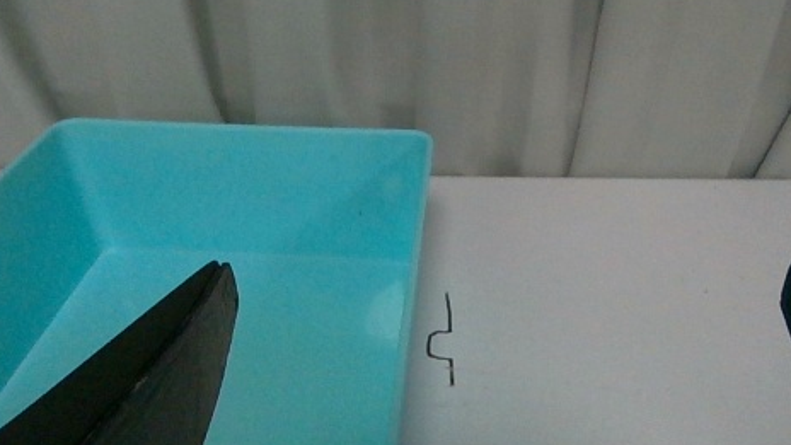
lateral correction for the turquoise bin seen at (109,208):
Left: 23cm.
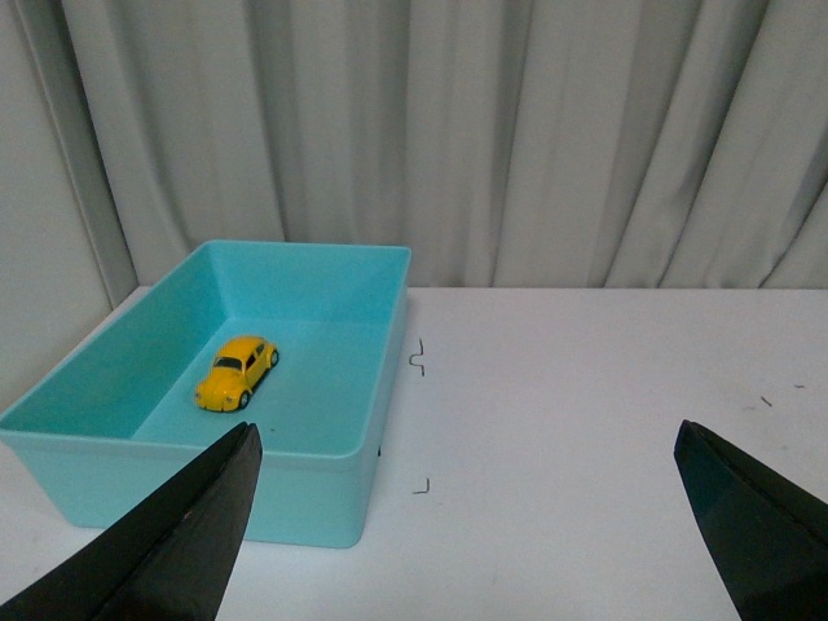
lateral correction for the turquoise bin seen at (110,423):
Left: 25cm.
